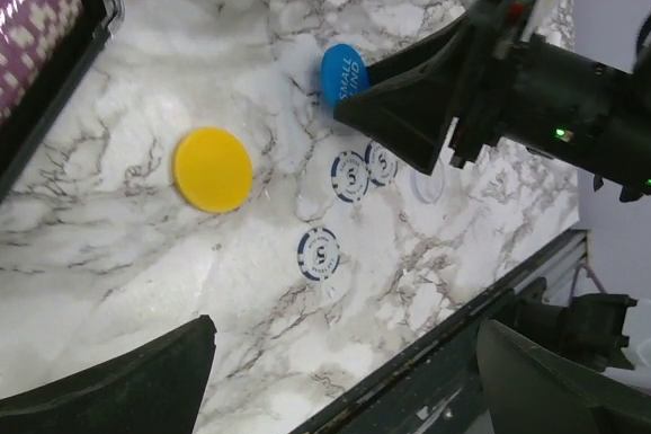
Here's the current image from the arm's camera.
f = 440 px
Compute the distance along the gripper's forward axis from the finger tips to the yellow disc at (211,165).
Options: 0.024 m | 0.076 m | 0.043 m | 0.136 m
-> 0.136 m
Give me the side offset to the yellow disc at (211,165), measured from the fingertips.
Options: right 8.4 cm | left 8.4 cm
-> left 8.4 cm
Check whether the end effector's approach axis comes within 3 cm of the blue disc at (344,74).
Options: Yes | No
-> Yes
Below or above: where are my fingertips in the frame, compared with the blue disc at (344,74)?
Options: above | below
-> below
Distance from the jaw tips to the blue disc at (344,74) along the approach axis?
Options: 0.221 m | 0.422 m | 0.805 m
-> 0.221 m
